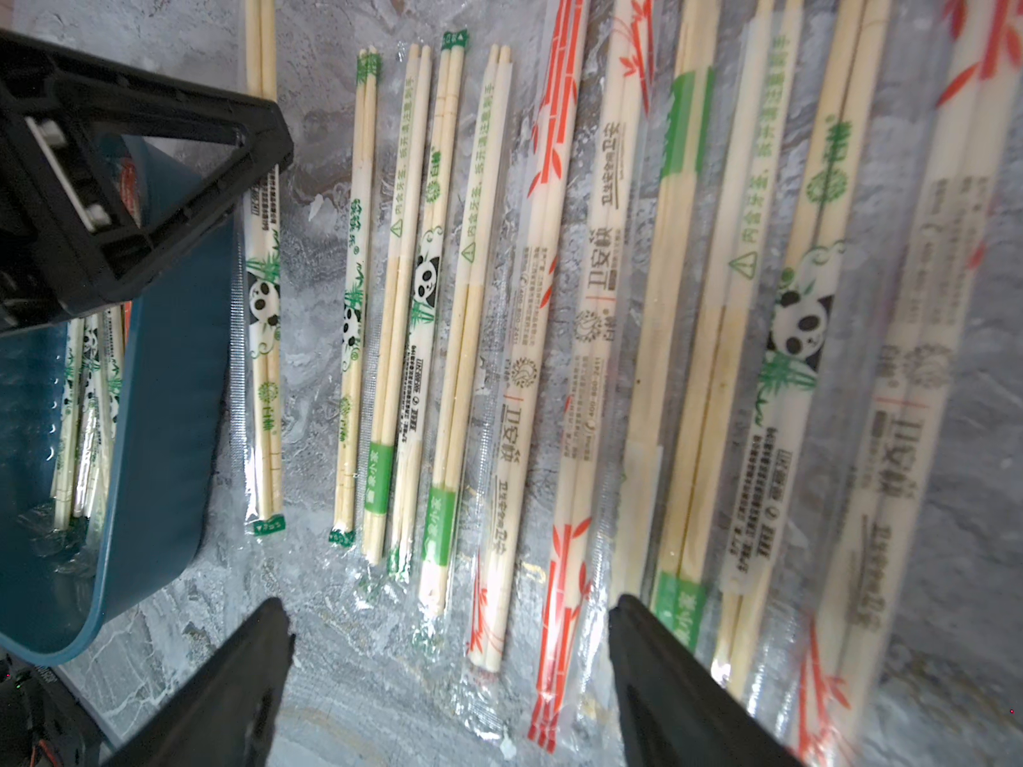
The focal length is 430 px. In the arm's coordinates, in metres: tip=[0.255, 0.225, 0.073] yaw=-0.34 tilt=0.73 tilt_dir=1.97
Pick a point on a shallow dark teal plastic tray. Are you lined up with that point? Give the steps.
Shallow dark teal plastic tray: pixel (45, 611)
Where the gripper would land if it went straight down: (545, 548)
Error right in the image ~ -0.262 m
Error up in the image ~ -0.063 m
Image right, in the arm's axes = (cos(yaw), sin(yaw)) = (cos(-0.34), sin(-0.34)) = (0.943, -0.333)
Image up, in the arm's axes = (-sin(yaw), cos(yaw)) = (0.333, 0.943)
Move = error right * image right + error up * image up = -0.262 * (0.943, -0.333) + (-0.063) * (0.333, 0.943) = (-0.268, 0.028) m
New position = tip + move = (0.255, 0.225) + (-0.268, 0.028) = (-0.013, 0.253) m
Distance to move = sqrt((-0.268)**2 + 0.028**2) = 0.269 m
Lined up (within 0.02 m)? 0.269 >= 0.02, so no
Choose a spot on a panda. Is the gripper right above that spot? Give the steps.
Panda: pixel (799, 321)
Where the gripper would land if it went straight down: (545, 548)
Error right in the image ~ 0.068 m
Error up in the image ~ 0.065 m
Image right, in the arm's axes = (cos(yaw), sin(yaw)) = (cos(-0.34), sin(-0.34)) = (0.943, -0.333)
Image up, in the arm's axes = (-sin(yaw), cos(yaw)) = (0.333, 0.943)
Move = error right * image right + error up * image up = 0.068 * (0.943, -0.333) + 0.065 * (0.333, 0.943) = (0.086, 0.039) m
New position = tip + move = (0.255, 0.225) + (0.086, 0.039) = (0.341, 0.264) m
Distance to move = sqrt(0.086**2 + 0.039**2) = 0.094 m
Lined up (within 0.02 m)? 0.094 >= 0.02, so no
